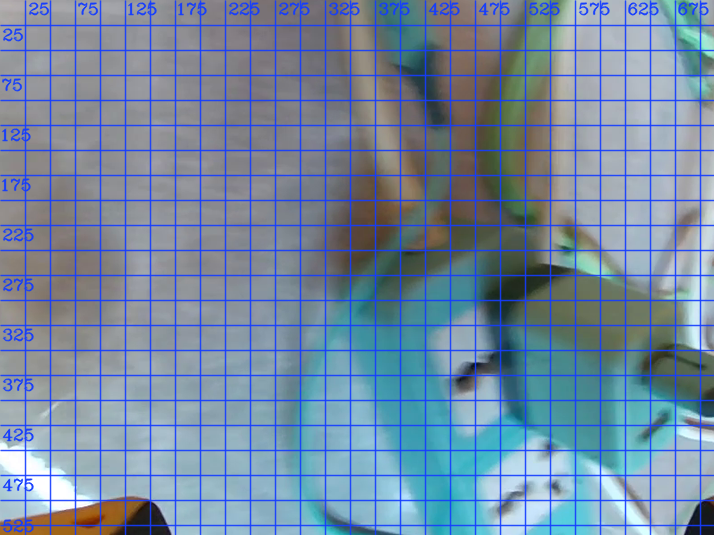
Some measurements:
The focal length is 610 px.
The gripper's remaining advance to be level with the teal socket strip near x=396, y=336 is 5 cm.
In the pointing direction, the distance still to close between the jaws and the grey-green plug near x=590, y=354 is 4 cm.
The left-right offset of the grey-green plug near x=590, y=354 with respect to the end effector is 5 cm right.
